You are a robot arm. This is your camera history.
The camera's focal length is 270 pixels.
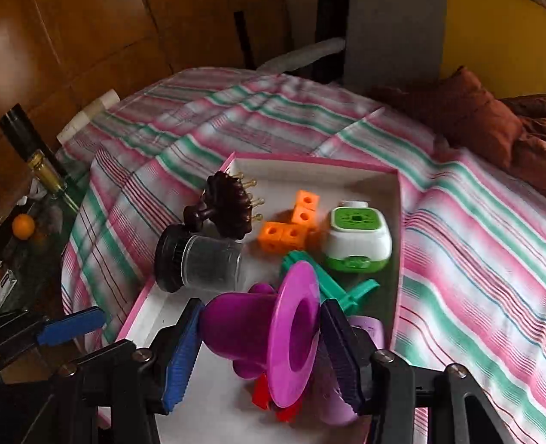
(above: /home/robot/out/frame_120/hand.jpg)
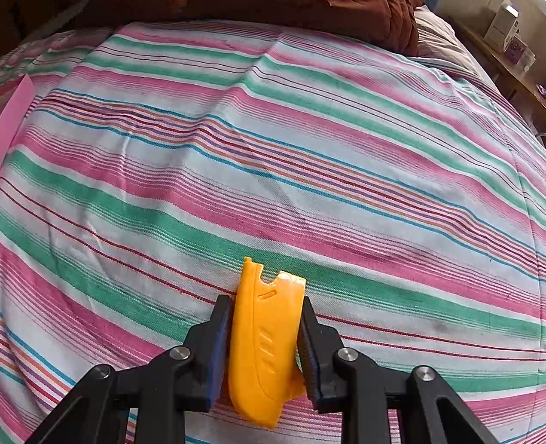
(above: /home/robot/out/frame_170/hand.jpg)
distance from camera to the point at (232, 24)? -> Its depth is about 25.7 cm.
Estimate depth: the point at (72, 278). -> Its depth is about 11.1 cm.
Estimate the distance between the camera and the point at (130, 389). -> Roughly 6.0 cm from the viewpoint.
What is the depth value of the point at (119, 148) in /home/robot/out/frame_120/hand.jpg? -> Roughly 44.7 cm from the viewpoint.
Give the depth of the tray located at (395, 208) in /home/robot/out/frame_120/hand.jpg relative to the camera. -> 22.7 cm from the camera.
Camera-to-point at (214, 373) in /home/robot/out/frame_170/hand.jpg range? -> The camera is 7.1 cm from the point at (214, 373) in /home/robot/out/frame_170/hand.jpg.
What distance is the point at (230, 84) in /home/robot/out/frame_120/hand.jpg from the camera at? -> Roughly 56.1 cm.
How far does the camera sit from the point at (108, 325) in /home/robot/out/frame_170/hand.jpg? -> 10.5 cm.
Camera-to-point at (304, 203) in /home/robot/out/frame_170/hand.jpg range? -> Roughly 15.4 cm from the viewpoint.
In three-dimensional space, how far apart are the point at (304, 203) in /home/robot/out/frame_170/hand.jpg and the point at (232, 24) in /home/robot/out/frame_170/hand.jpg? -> Best guess: 26.4 cm.
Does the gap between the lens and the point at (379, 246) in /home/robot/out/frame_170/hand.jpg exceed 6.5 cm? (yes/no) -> yes
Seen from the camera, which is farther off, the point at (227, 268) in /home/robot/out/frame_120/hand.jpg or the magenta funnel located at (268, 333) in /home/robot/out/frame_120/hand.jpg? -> the point at (227, 268) in /home/robot/out/frame_120/hand.jpg
